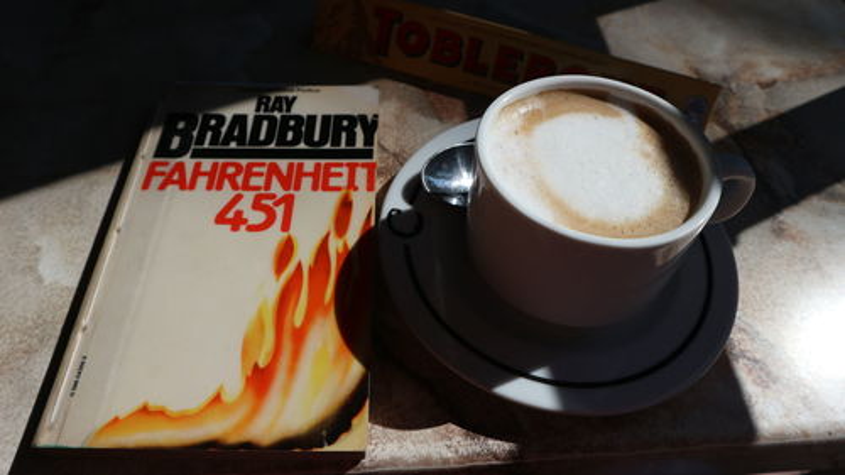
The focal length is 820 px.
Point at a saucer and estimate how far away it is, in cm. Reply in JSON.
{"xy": [538, 343], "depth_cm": 32.6}
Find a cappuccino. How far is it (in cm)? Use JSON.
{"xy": [592, 164], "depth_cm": 32.7}
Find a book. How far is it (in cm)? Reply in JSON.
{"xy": [228, 279], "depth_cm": 35.4}
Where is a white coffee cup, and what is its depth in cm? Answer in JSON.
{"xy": [582, 256], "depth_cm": 29.2}
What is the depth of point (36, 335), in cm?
34.8
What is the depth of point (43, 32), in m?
0.467
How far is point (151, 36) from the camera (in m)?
0.469
